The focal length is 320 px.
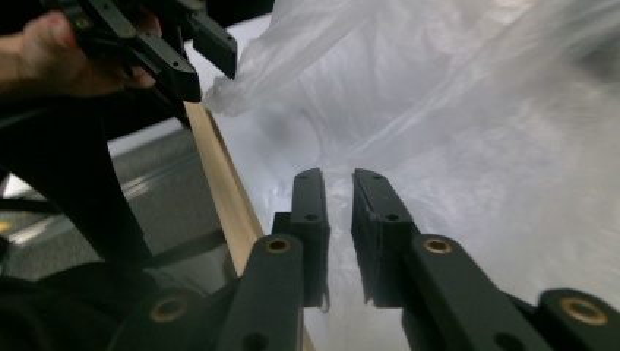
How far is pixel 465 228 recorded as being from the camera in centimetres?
19.2

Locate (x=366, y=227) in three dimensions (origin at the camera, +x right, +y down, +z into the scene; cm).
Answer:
(1.5, 1.4, 8.3)

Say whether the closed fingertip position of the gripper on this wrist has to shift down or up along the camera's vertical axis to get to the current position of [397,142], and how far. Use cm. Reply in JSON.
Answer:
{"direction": "up", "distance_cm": 3.2}

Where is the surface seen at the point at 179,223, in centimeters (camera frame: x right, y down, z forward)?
(-48.0, 17.7, 116.8)

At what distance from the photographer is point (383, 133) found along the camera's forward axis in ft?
0.837

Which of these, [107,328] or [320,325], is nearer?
[320,325]

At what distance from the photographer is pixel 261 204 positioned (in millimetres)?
233

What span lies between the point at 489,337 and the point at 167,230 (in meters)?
1.250

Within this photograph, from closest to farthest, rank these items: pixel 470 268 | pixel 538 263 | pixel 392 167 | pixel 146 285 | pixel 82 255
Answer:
pixel 470 268
pixel 538 263
pixel 392 167
pixel 146 285
pixel 82 255

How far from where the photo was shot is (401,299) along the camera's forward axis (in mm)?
75

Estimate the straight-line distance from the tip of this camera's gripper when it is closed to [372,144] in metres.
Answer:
0.145

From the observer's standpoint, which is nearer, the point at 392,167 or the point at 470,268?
the point at 470,268

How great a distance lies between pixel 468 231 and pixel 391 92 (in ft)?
0.479

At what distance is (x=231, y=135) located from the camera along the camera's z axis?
0.972ft

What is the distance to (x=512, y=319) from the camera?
48 mm

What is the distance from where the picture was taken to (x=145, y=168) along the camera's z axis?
140.8cm

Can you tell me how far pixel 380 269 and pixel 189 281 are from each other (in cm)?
29.4

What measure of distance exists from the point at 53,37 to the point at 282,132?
0.555 feet

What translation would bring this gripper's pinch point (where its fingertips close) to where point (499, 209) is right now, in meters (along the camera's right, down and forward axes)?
(0.110, 0.015, 0.086)

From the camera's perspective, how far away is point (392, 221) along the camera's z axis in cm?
7.3

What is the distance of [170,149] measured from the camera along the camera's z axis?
146.9 cm

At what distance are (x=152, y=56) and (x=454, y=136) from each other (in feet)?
0.694

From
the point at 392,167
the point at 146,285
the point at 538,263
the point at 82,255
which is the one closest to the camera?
the point at 538,263

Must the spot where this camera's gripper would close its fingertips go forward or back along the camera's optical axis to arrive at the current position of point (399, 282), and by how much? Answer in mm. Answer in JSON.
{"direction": "back", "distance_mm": 38}

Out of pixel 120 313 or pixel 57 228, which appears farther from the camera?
pixel 57 228

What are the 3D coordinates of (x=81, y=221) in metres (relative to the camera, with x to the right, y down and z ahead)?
(-0.299, 0.061, 0.414)

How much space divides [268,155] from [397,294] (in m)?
0.204
